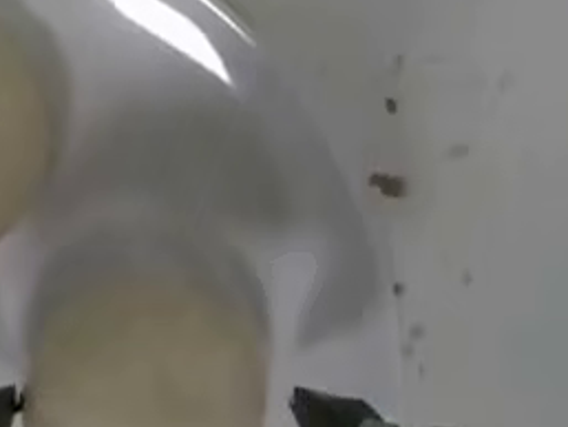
Can you tell how far the spot at pixel (394, 319) is from the camera? Answer in centimetres. Tell me briefly. Answer: From the viewpoint of this photo, the spot at pixel (394, 319) is 26.4 cm away.
Can you tell how far the spot at pixel (301, 337) is from the camera? Answer in centimetres. Tell me briefly. Answer: From the viewpoint of this photo, the spot at pixel (301, 337) is 24.8 cm away.
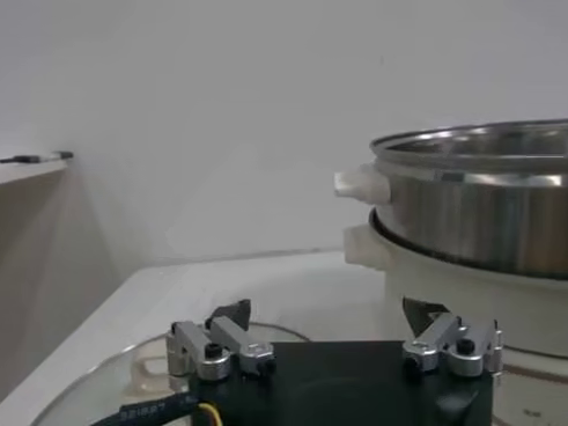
Can you tell how far the spot at pixel (389, 372) is from the camera? Answer in centimetres. Tell me briefly. Answer: From the viewpoint of this photo, the spot at pixel (389, 372) is 14.4 cm away.
Can you tell how far the spot at pixel (20, 115) is from the camera? Answer in centimetres. Tell me briefly. Answer: From the viewpoint of this photo, the spot at pixel (20, 115) is 64.7 cm away.
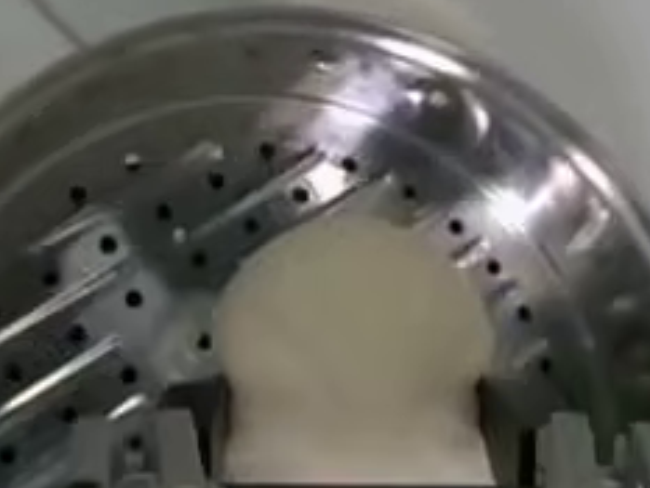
Can you tell how far the spot at pixel (486, 110) is from the camera? Answer in centimetres. Tell me briefly. Answer: From the viewpoint of this photo, the spot at pixel (486, 110) is 32.4 cm away.
Can you tell how far the spot at pixel (54, 375) is from the camera? Answer in centimetres. Tell me briefly. Answer: From the viewpoint of this photo, the spot at pixel (54, 375) is 32.8 cm away.
